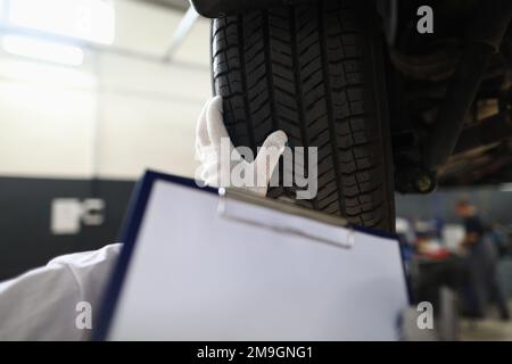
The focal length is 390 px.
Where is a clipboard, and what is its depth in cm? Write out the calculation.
Pixel: (247, 271)
Edges: (117, 262), (406, 284)
Apparent size = √((406 - 117)² + (284 - 262)²) = 290 px
True size ≈ 21.0 cm
Distance from the camera = focal length × true size / apparent size = 390 × 21.0 / 290 = 28.2 cm
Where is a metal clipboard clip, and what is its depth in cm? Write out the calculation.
Pixel: (290, 209)
Edges: (219, 199), (354, 237)
Apparent size = √((354 - 219)² + (237 - 199)²) = 140 px
True size ≈ 11.1 cm
Distance from the camera = focal length × true size / apparent size = 390 × 11.1 / 140 = 30.9 cm
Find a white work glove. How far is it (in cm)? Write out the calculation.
Pixel: (231, 157)
Edges: (196, 130), (270, 179)
Apparent size = √((270 - 196)² + (179 - 130)²) = 89 px
True size ≈ 11.0 cm
Distance from the camera = focal length × true size / apparent size = 390 × 11.0 / 89 = 48.2 cm
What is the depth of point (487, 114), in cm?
66.6
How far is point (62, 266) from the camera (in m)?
0.308
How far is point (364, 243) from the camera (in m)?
0.335
